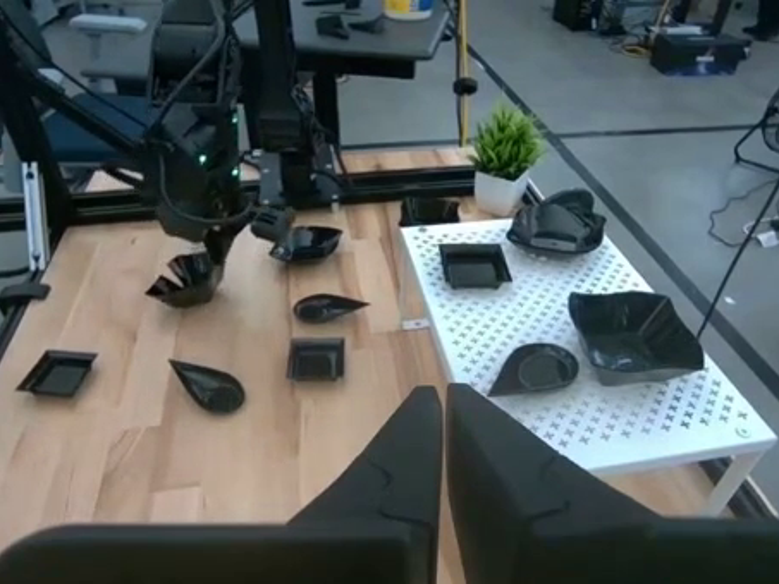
Q: Turning the photo upside down by spinning it 180 degrees, on which side would the wavy-edged black dish at (642, 349) appear, right or left?
A: left
Q: Would swinging the camera right bring the wavy-edged black dish at (642, 349) closer to the middle of the image?
A: yes
